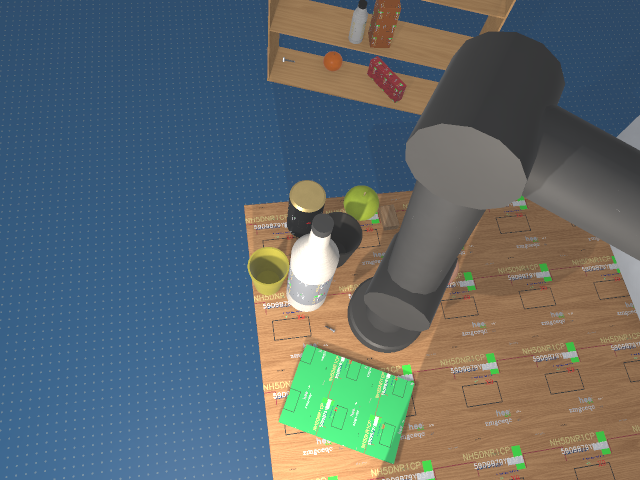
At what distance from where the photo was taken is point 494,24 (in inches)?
70.67

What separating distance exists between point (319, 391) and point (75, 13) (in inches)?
79.64

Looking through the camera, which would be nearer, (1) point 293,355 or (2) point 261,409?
(1) point 293,355

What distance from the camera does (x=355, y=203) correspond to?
1.033 m

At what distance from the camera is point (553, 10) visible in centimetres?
250.4

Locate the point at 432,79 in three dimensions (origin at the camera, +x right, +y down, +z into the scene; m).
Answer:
(0.475, -0.678, 2.257)

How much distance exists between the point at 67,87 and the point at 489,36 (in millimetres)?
1982

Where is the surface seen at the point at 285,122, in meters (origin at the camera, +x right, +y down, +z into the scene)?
(-0.135, -0.460, 2.091)

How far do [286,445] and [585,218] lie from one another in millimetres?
634

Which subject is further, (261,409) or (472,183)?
(261,409)

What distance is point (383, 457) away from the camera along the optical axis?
2.937 feet

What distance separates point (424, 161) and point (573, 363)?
0.720m

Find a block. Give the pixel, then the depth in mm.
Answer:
(388, 217), 1073 mm

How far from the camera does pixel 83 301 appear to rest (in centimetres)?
172.5

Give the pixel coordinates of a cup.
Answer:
[268, 269]

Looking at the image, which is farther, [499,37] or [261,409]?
[261,409]

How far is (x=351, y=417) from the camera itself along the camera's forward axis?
3.007ft

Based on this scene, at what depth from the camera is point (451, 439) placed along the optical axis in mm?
928

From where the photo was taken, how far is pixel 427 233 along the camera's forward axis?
24.08 inches
